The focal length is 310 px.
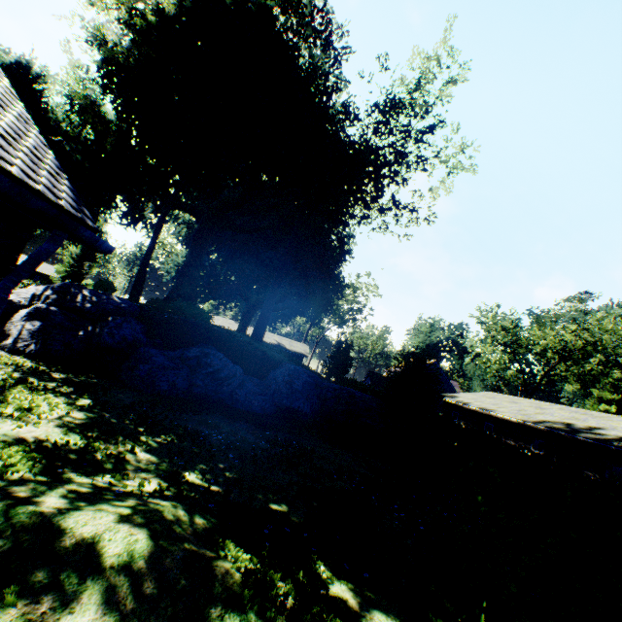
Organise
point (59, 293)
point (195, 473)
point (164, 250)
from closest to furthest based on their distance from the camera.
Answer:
point (195, 473)
point (59, 293)
point (164, 250)

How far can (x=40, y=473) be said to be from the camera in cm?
457

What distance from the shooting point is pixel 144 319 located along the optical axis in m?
14.9

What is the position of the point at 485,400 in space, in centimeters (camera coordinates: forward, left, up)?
(2912, -1634, -842)

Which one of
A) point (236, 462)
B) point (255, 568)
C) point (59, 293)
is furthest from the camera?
point (59, 293)

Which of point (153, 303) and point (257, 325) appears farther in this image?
point (153, 303)

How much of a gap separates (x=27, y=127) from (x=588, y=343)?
175 ft

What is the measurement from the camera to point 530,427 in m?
22.1

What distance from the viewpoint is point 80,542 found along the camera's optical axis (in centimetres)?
325

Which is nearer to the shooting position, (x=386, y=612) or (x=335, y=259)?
(x=386, y=612)

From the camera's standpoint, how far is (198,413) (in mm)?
10773

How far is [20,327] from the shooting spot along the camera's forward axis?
11727 mm

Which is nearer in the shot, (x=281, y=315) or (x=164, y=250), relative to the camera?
(x=281, y=315)

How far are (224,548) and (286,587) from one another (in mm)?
874

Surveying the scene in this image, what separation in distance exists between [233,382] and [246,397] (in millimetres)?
990

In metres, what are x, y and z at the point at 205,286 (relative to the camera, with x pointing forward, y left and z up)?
(40.62, 13.77, 3.24)

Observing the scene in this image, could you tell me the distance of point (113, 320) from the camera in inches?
543

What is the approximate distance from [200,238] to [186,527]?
98.0 feet

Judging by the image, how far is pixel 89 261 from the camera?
68.7m

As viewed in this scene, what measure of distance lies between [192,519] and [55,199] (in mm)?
4313

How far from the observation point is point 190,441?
26.7 ft

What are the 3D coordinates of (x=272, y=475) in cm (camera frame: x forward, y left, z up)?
(764, 94, -405)

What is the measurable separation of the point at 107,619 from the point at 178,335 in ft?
42.3
